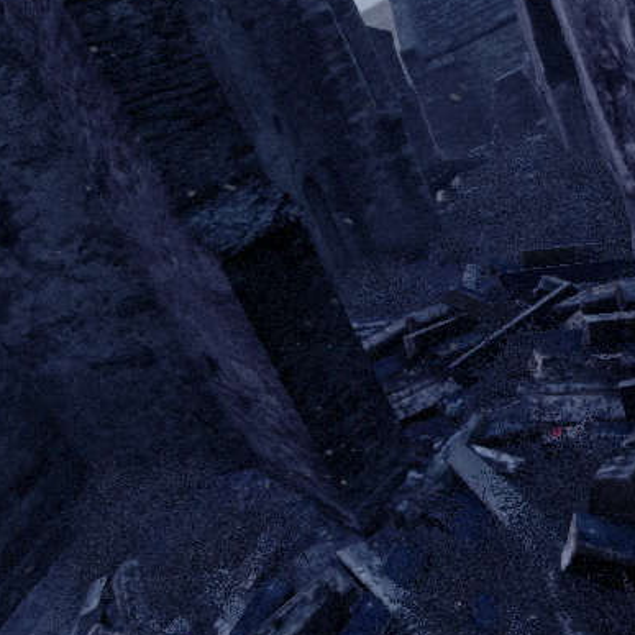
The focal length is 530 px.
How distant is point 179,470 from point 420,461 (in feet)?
7.63

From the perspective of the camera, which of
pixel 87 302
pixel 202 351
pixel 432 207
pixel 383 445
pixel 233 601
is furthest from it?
pixel 432 207

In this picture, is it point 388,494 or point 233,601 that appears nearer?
point 233,601

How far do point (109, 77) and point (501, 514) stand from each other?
3.27 m

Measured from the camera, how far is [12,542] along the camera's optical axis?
4723mm

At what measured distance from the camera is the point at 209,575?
358 centimetres

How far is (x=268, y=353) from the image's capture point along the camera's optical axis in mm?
3164

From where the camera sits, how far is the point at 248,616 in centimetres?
325

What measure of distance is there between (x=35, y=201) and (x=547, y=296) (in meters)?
4.45

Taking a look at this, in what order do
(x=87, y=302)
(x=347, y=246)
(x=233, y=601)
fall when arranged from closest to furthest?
(x=233, y=601)
(x=87, y=302)
(x=347, y=246)

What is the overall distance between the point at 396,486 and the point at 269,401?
3.37ft

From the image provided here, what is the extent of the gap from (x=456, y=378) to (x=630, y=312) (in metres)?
1.35

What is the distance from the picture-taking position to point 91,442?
5.45m

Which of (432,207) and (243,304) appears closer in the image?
(243,304)

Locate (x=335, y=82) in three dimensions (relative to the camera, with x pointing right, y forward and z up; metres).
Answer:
(0.25, 7.25, 3.39)

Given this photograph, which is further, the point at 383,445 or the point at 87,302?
the point at 87,302

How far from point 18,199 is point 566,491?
4537 millimetres

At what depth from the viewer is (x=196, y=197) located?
9.99 ft

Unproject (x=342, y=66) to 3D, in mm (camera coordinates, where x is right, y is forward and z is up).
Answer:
(340, 7132, 3576)

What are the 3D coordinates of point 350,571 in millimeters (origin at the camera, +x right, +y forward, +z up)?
(185, 3303, -1487)

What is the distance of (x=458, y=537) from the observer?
3.19m

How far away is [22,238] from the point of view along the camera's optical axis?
14.8 feet

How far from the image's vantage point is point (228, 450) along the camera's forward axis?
5032mm
